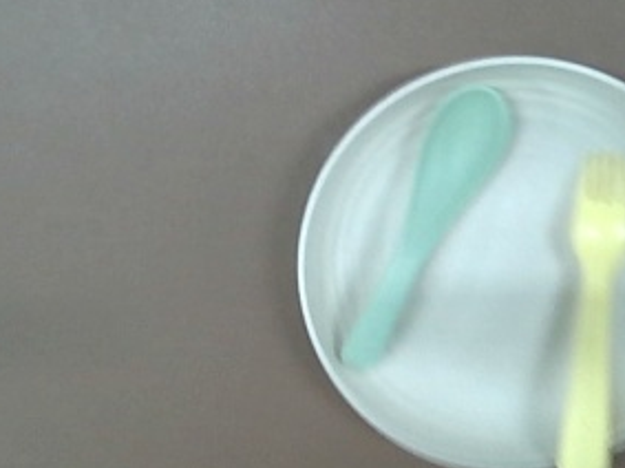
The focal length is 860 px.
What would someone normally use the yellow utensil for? It is normally used to pick up or spear food while eating.
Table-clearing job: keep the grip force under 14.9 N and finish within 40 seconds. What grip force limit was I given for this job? Under 14.9 N
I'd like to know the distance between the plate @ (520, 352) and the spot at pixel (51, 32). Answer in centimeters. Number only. 27.8
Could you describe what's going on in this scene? A round, pale plate sits on a plain grey-brown surface, partly cut off at the right side of the photo. A green spoon and a yellow fork lie on it, and there is no food in view. The picture is slightly blurry.
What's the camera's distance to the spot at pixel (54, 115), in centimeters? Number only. 42.8
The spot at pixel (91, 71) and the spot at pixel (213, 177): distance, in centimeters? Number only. 7.8
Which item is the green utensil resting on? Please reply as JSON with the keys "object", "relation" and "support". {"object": "green spoon", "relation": "on", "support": "white plate"}
